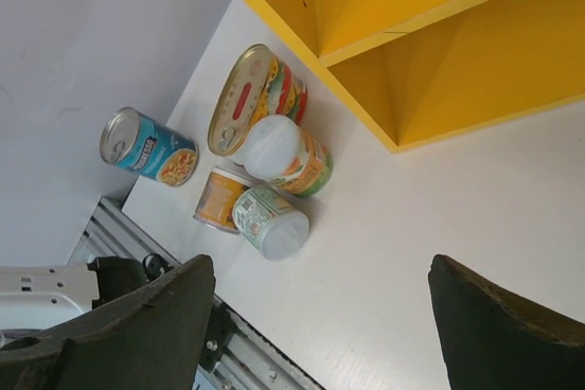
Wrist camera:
Q1. To avoid crossing, the arm entering from the image's right edge should take which object, the small can near (137, 144) or the metal can near (262, 88)?
A1. The metal can.

Q2. Would a right-to-left scan of this photo reach the metal can near (262, 88) before the small can near (137, 144)?
A2. Yes.

